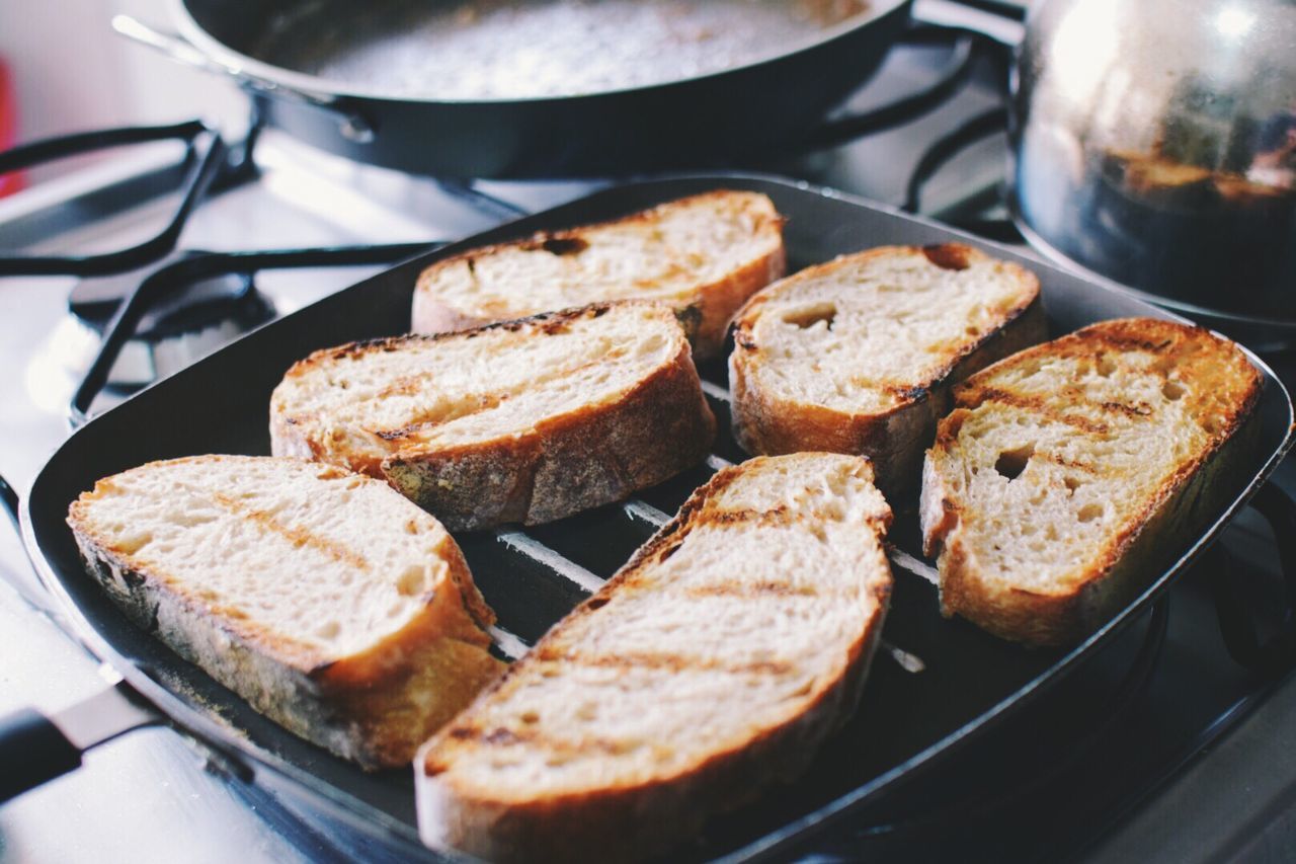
Query: In the real world, how long is the burner? Measure in cm. Answer in JSON.
Result: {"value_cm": 7.5}
Query: Tell me the distance from the camera to the burner. Measure in cm. Answer in JSON.
Result: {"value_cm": 60.5}
